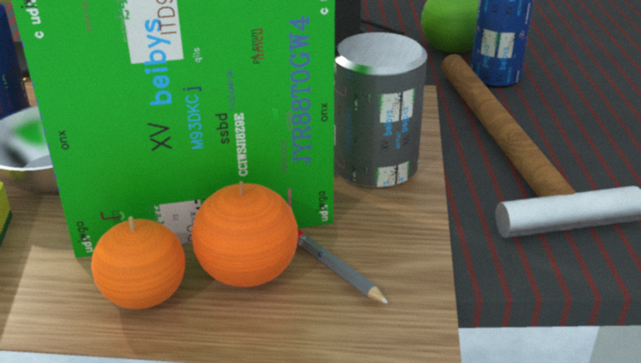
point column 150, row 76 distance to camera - 46.9 centimetres.
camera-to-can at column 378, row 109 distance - 56.0 centimetres.
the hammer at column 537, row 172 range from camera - 58.9 centimetres.
